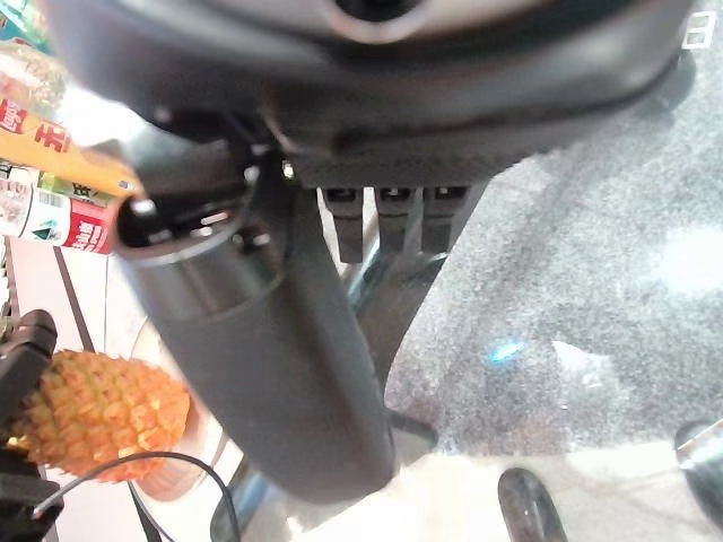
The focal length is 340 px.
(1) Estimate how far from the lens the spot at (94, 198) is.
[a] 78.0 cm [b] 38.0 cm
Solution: b
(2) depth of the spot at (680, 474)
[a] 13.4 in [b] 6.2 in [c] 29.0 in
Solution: b
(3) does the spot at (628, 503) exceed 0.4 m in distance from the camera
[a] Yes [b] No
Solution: b
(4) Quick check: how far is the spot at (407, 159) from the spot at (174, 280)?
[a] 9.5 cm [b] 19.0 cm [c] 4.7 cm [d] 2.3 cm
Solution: c
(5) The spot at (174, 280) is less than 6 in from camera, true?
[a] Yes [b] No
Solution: a
